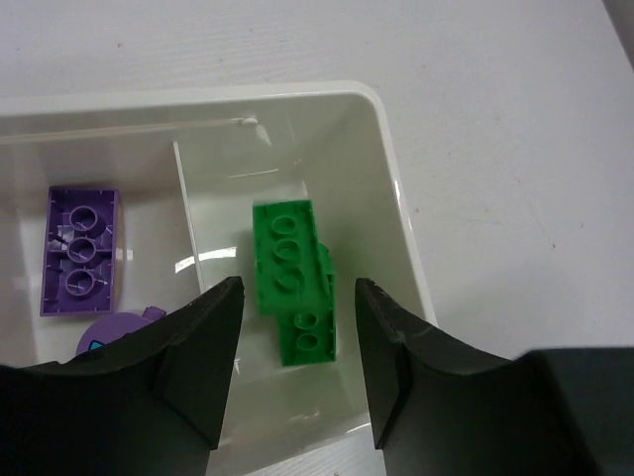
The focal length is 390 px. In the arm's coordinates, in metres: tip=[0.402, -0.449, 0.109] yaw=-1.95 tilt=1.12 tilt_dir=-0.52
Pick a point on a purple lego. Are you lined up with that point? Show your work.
Purple lego: pixel (83, 250)
Where the gripper would land if lowered straight down: (283, 294)
Offset right in the image: about -0.096 m
Offset up in the image: about 0.023 m
Image right, in the arm's axes = (cos(yaw), sin(yaw)) = (cos(-1.95), sin(-1.95)) = (-0.370, -0.929)
Image up, in the arm's axes = (-sin(yaw), cos(yaw)) = (0.929, -0.370)
Move = offset right * image right + offset up * image up = -0.096 * (-0.370, -0.929) + 0.023 * (0.929, -0.370) = (0.057, 0.081) m
Goal = tip + move = (0.402, -0.449) + (0.057, 0.081) = (0.459, -0.368) m
Length of the move = sqrt(0.057^2 + 0.081^2) = 0.099 m
Lined up (within 0.02 m)? 0.099 >= 0.02, so no
